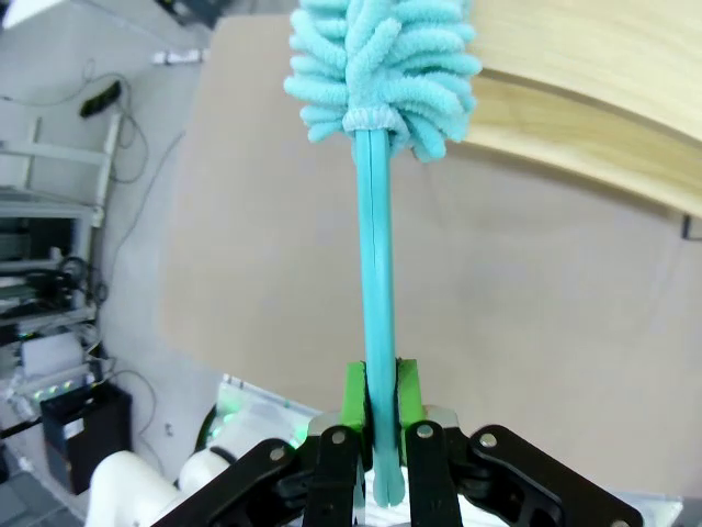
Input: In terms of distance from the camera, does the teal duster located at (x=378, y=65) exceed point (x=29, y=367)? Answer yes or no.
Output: No.
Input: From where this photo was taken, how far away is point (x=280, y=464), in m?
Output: 0.093 metres.
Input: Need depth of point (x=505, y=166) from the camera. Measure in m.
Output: 0.490 metres.
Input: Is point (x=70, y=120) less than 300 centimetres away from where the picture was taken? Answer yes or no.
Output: Yes.
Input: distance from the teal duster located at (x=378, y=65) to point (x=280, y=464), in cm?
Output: 12.1 centimetres.
